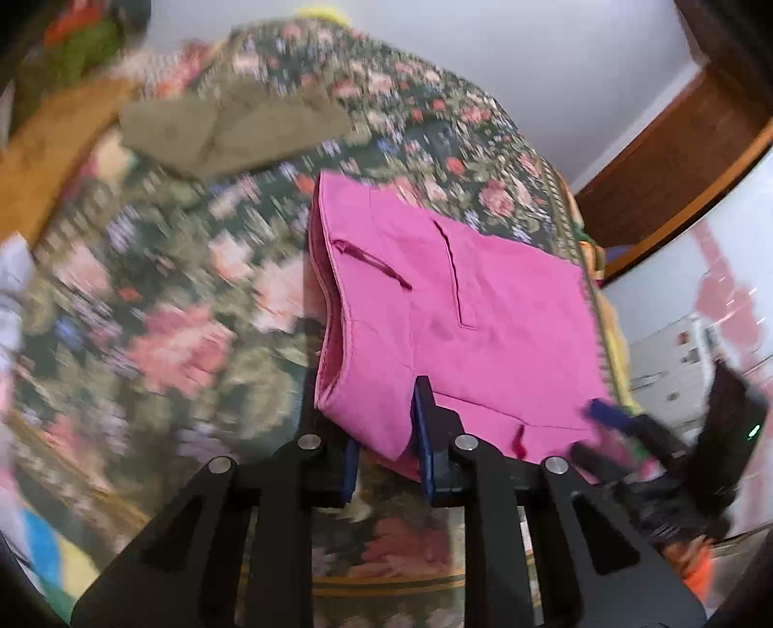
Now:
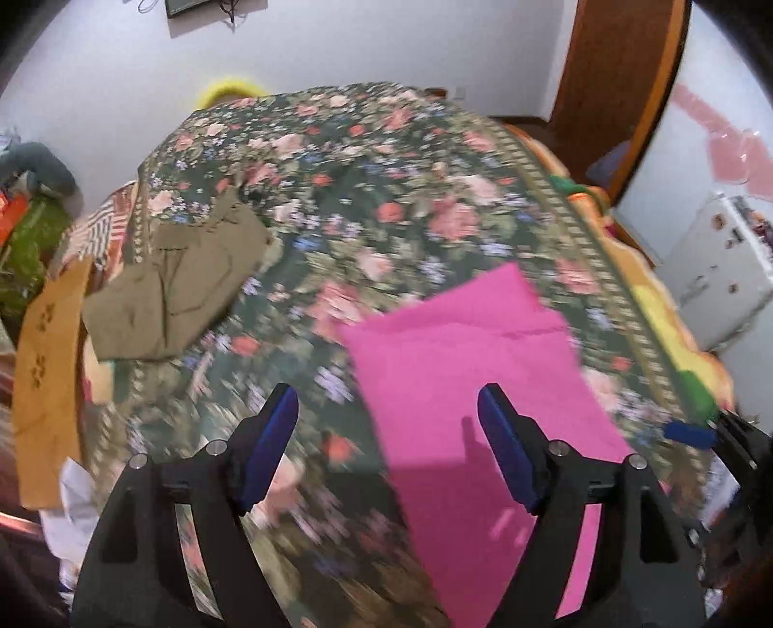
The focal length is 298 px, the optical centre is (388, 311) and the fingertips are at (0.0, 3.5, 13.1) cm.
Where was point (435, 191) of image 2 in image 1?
[494, 171]
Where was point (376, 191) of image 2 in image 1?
[450, 146]
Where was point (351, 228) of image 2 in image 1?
[426, 157]
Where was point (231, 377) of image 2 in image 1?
[282, 199]
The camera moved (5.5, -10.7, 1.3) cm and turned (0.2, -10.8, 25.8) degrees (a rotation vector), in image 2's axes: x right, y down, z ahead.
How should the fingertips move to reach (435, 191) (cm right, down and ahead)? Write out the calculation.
Same point in image 1: (494, 171)
Lens distortion: too large to triangulate
Estimated depth ≈ 31.9 cm
Right of the camera ≈ 5.5 cm
Down from the camera ≈ -13.8 cm
Offset = (right, down, depth) − fingertips = (5.5, -13.8, 31.9) − (0.0, 3.5, 13.1) = (5.5, -17.3, 18.8) cm
Between the fingers? no
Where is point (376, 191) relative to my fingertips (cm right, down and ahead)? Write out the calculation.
Same point in image 1: (450, 146)
Lens distortion: too large to triangulate
Estimated depth ≈ 32.0 cm
Right of the camera ≈ -1.4 cm
Down from the camera ≈ -13.7 cm
Offset = (right, down, depth) − fingertips = (-1.4, -13.7, 32.0) − (0.0, 3.5, 13.1) = (-1.4, -17.2, 18.9) cm
Between the fingers? no
